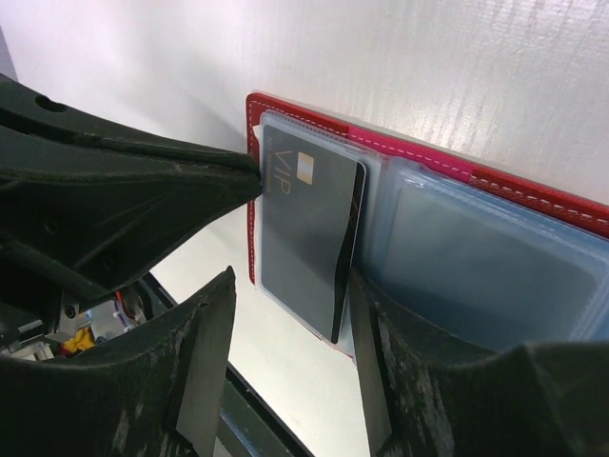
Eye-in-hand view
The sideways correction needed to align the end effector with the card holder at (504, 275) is 6.0 cm to the right.
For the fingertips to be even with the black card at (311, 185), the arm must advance 2.3 cm.
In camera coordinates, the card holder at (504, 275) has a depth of 10.1 cm.
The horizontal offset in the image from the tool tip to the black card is 0.8 cm to the right.
